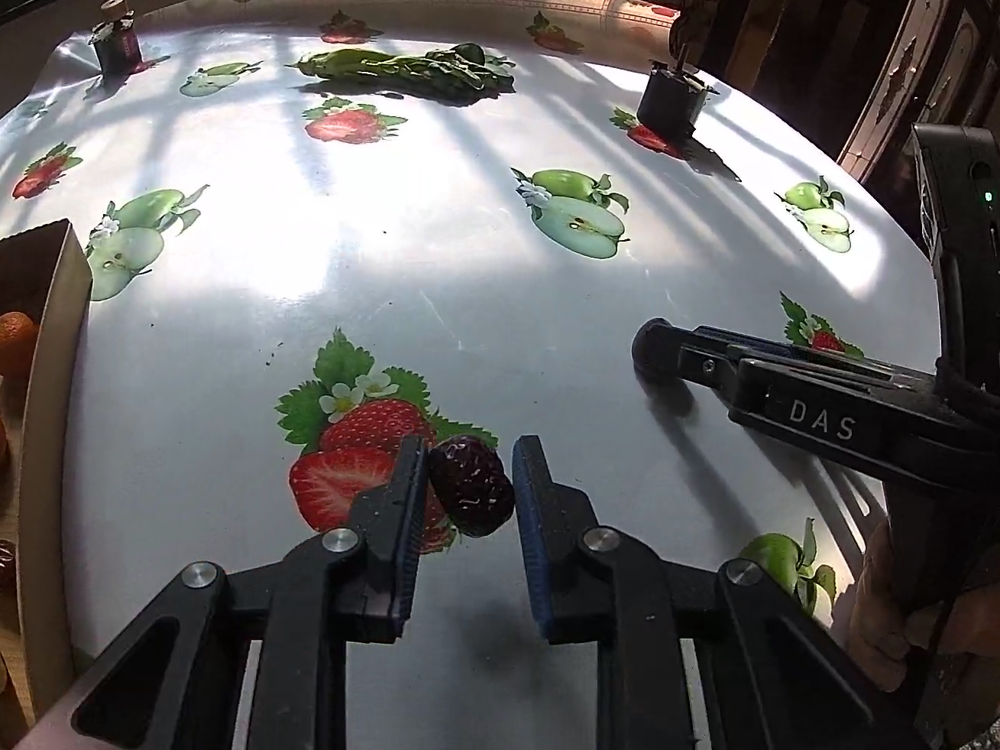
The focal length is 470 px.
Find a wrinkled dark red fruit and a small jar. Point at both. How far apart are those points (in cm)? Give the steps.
Wrinkled dark red fruit: at (471, 496), depth ≈ 11.3 cm
Small jar: at (118, 41), depth ≈ 35.4 cm
Difference in the image plane ≈ 55.5 cm
Depth difference = 35.4 - 11.3 = 24.1 cm
Total distance = √(difference in the image plane² + depth difference²) = √(55.5² + 24.1²) = 60.5 cm
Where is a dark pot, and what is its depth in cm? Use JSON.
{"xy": [672, 106], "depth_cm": 36.2}
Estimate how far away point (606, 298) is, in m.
0.226
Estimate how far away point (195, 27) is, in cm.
43.3
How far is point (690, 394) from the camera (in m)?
0.195
